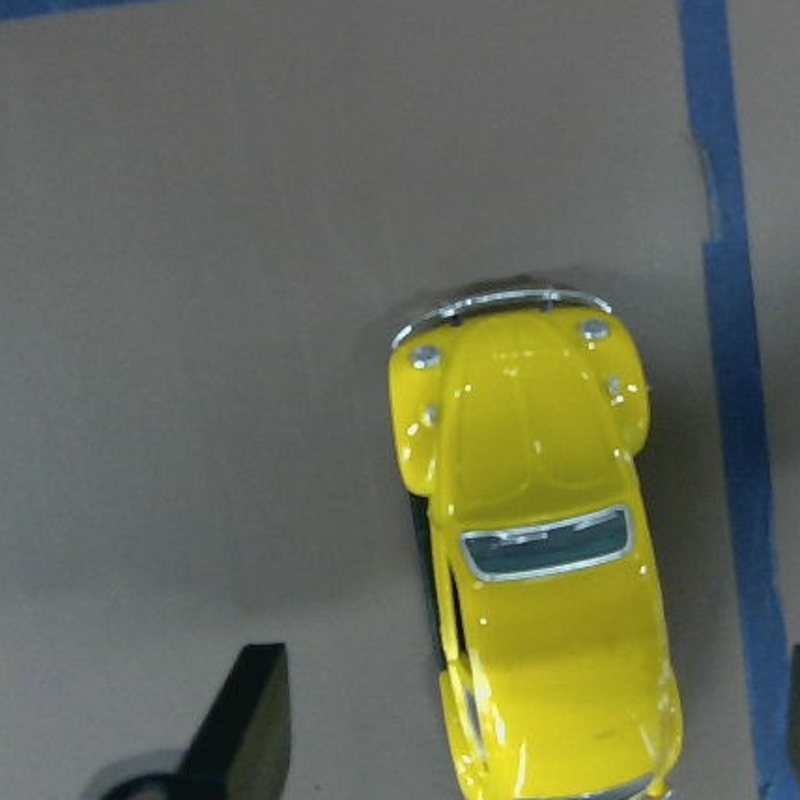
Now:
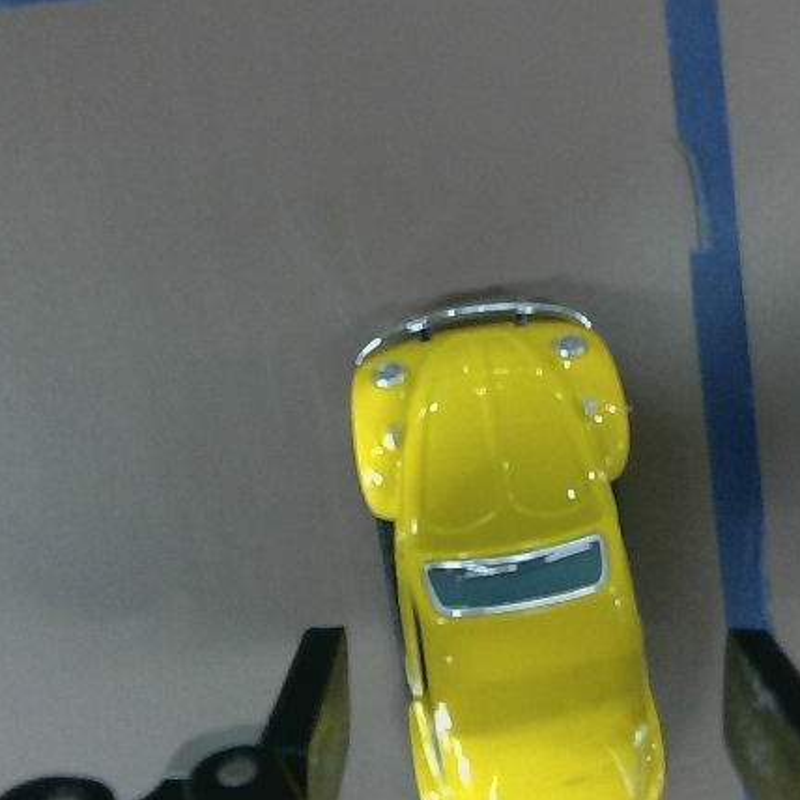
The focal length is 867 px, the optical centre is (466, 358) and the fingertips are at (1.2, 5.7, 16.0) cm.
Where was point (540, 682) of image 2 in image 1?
[570, 643]
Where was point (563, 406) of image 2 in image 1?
[589, 385]
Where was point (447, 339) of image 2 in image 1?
[478, 323]
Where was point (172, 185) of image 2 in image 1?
[217, 180]
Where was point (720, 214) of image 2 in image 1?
[730, 206]
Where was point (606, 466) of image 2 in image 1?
[628, 441]
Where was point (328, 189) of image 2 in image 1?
[364, 183]
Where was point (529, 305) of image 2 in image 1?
[554, 292]
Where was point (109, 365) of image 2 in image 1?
[156, 350]
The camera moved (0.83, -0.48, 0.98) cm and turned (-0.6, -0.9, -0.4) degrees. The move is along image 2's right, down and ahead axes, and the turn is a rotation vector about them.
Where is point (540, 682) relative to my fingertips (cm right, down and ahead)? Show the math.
Match in image 1: (570, 643)
Lens distortion: small
Without the rotation = (570, 643) rotated by (0.6, 0.9, 0.4) degrees = (582, 634)
Parallax in y = 634 - 682 = -48 px
Pixels from centre = 634 - 358 = 276 px
Depth = (focal length * move down - pixels from centre * move ahead) / parallax = (867 * (-0.48) - 276 * 0.98) / (-48) = (-416.16 - 270.48) / (-48) = -686.64 / (-48) = 14.3 cm
Right of the camera = (x - centre x) * depth / focal length = (540 - 466) * 14.3 / 867 = 1.2 cm
Down from the camera = (y - centre y) * depth / focal length = (682 - 358) * 14.3 / 867 = 5.3 cm
From the fingertips = (right, down, depth) - fingertips = (1.2, 5.3, 14.3) - (1.2, 5.7, 16.0) = (0.0, -0.4, -1.7) cm
Between the fingers? yes
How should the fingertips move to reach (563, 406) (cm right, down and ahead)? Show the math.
Match in image 1: (589, 385)
Lens distortion: small
Without the rotation = (589, 385) rotated by (0.6, 0.9, 0.4) degrees = (603, 377)
Parallax in x = 603 - 563 = 40 px
Pixels from centre = 603 - 466 = 137 px
Depth = (focal length * move right - pixels from centre * move ahead) / parallax = (867 * 0.83 - 137 * 0.98) / 40 = (719.61 - 134.26) / 40 = 585.35 / 40 = 14.6 cm
Right of the camera = (x - centre x) * depth / focal length = (563 - 466) * 14.6 / 867 = 1.6 cm
Down from the camera = (y - centre y) * depth / focal length = (406 - 358) * 14.6 / 867 = 0.8 cm
From the fingertips = (right, down, depth) - fingertips = (1.6, 0.8, 14.6) - (1.2, 5.7, 16.0) = (0.4, -4.9, -1.4) cm
Between the fingers? no
